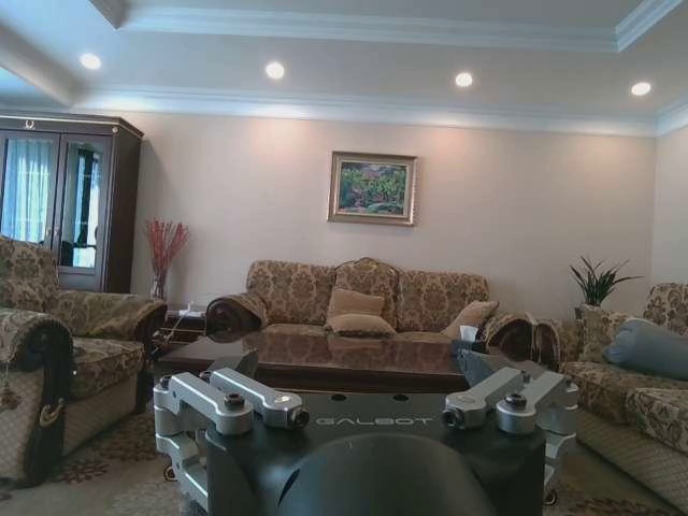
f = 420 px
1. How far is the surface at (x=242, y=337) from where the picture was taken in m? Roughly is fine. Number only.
2.4
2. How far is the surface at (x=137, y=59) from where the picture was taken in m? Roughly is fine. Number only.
3.5
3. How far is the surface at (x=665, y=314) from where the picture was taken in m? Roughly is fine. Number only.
2.5
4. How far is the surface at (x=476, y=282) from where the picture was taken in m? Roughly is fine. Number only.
3.6
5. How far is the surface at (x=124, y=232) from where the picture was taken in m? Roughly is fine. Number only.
3.8
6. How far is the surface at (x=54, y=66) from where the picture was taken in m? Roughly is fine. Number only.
3.7
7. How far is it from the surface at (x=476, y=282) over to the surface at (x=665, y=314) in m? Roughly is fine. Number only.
1.3
